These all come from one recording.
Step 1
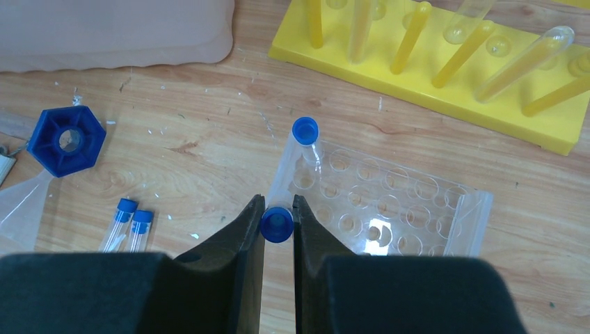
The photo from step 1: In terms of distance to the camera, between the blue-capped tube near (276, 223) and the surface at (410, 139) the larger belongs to the surface at (410, 139).
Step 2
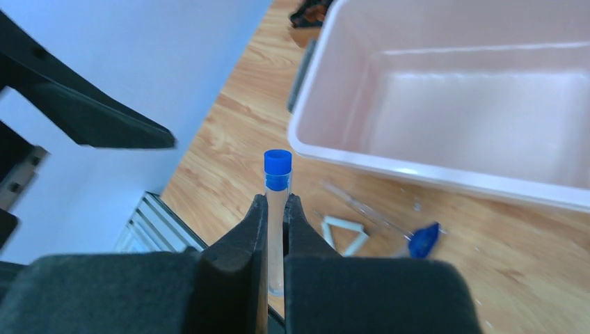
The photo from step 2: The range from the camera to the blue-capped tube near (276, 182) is 14 centimetres.
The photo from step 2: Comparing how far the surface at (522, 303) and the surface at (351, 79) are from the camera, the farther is the surface at (351, 79).
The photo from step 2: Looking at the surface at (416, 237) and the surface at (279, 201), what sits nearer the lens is the surface at (279, 201).
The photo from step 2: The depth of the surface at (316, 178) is 47 centimetres.
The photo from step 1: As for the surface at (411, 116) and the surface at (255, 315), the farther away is the surface at (411, 116).
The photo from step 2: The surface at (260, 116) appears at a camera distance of 57 centimetres.
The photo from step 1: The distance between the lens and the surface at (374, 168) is 23 centimetres.
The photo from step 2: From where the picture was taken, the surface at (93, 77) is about 53 centimetres away.
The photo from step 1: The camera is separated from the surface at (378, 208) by 22 centimetres.
